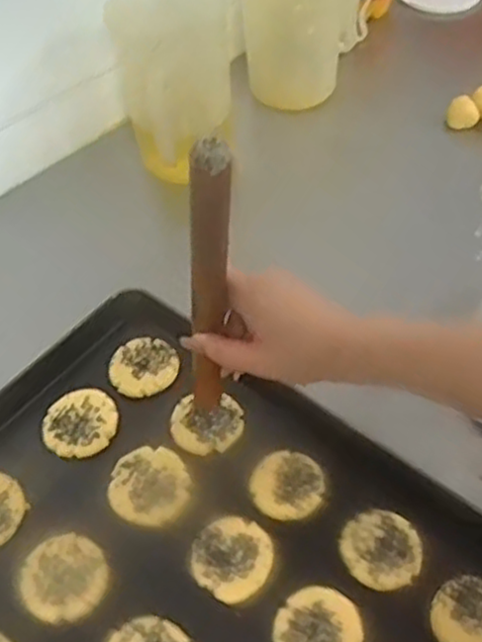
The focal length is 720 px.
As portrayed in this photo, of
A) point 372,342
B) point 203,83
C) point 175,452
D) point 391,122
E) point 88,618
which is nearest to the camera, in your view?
point 372,342

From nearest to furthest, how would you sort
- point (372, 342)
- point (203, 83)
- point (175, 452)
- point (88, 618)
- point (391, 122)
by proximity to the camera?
point (372, 342) → point (88, 618) → point (175, 452) → point (203, 83) → point (391, 122)

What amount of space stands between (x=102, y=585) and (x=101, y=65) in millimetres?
588

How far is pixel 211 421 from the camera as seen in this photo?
0.666 m

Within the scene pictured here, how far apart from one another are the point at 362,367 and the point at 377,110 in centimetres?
59.9

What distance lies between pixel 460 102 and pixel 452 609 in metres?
0.630

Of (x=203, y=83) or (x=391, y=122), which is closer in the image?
(x=203, y=83)

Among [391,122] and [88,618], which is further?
[391,122]

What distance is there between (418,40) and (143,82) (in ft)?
1.813

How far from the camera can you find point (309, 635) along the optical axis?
52.8cm

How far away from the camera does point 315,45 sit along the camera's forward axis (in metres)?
0.856

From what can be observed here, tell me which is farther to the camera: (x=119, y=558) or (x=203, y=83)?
(x=203, y=83)

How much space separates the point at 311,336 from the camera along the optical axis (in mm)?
483

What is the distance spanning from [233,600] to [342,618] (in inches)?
3.29

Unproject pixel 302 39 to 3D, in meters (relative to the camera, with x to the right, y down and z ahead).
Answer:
(0.074, -0.338, 0.847)

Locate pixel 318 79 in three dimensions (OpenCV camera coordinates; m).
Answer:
(0.098, -0.306, 0.896)

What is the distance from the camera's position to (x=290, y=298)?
0.485m

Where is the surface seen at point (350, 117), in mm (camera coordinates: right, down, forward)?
(144, -268, 926)

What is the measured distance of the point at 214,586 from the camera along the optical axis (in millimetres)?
556

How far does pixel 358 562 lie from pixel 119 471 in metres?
0.219

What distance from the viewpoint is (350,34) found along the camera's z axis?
0.919 meters

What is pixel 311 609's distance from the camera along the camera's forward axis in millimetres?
539

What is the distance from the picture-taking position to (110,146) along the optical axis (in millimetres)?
864
